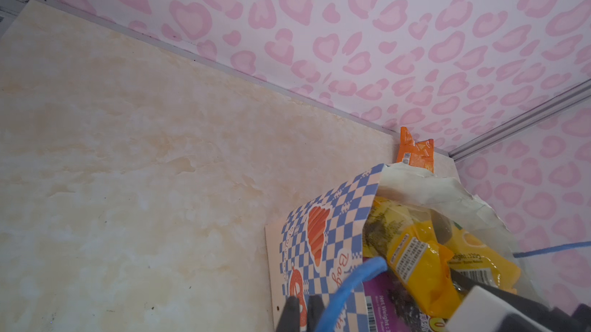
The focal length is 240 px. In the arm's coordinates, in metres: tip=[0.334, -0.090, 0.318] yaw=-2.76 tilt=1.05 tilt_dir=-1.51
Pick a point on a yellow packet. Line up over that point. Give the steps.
Yellow packet: pixel (476, 261)
Where the gripper would land: (300, 310)
Gap right in the image ≈ 0.186 m
Gap up in the image ≈ 0.033 m
Image right, in the arm's axes = (cos(yaw), sin(yaw)) = (cos(-2.76), sin(-2.76)) = (-0.928, -0.372)
Image up, in the arm's axes = (-sin(yaw), cos(yaw)) = (0.372, -0.928)
Move = gap right × image right + gap up × image up = 0.186 × (-0.928, -0.372) + 0.033 × (0.372, -0.928) = (-0.160, -0.100) m
Target = tip + move = (0.334, -0.090) + (-0.160, -0.100) = (0.174, -0.190) m
Length of the move = √((-0.160)² + (-0.100)²) = 0.189 m
Lined up before moving (within 0.02 m)? 0.189 ≥ 0.02, so no
